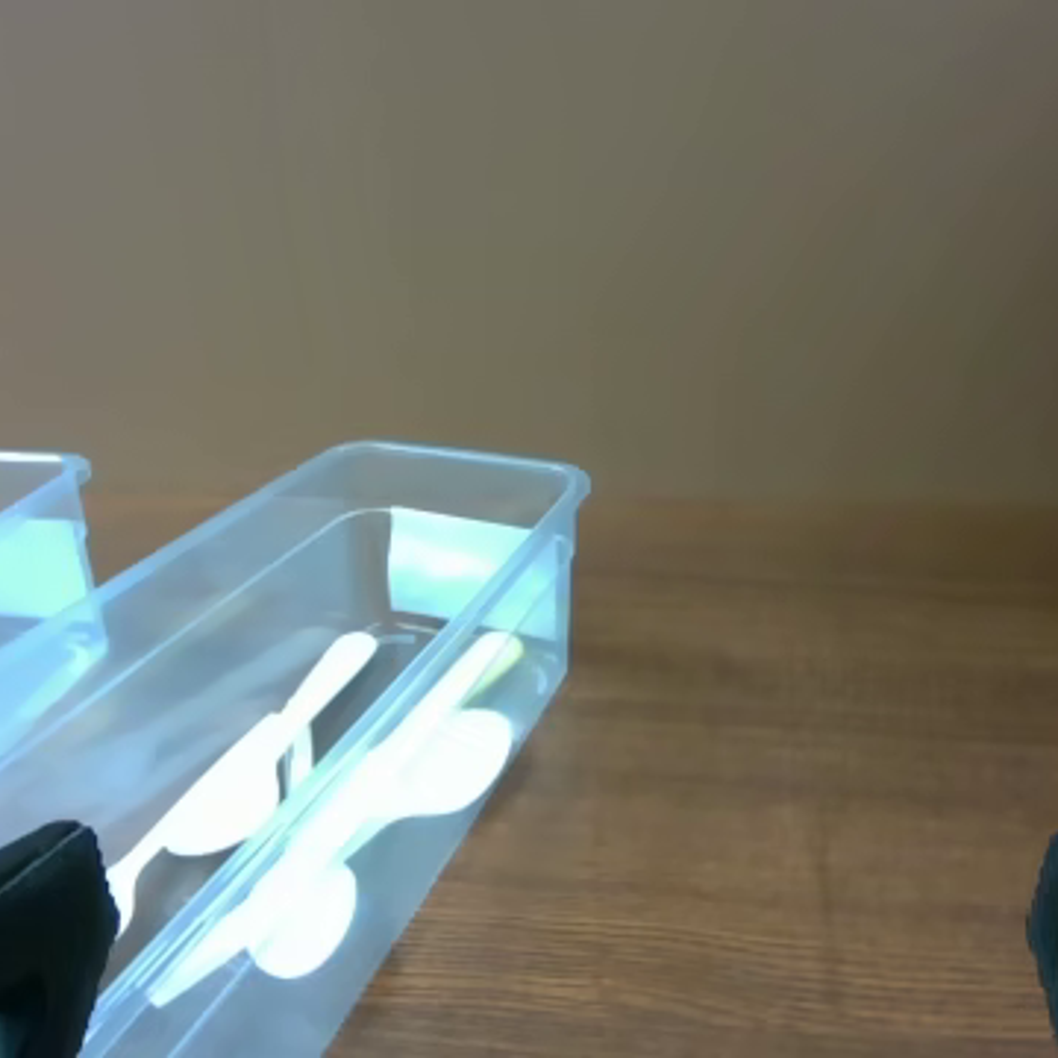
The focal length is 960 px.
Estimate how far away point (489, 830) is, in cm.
35.4
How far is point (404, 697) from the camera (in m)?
0.268
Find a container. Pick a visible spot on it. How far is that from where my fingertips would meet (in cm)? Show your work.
Where the fingertips would meet: pixel (568, 875), depth ≈ 9.5 cm
Container: pixel (398, 545), depth ≈ 46.6 cm
Forward = object depth - fingertip depth = 46.6 - 9.5 = 37.1 cm
Right of the fingertips ≈ -8.4 cm
Down from the fingertips ≈ -2.5 cm
Straight-line distance = √(forward² + right² + down²) = √(37.1² + (-8.4)² + (-2.5)²) = 38.1 cm
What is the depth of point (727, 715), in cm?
41.7
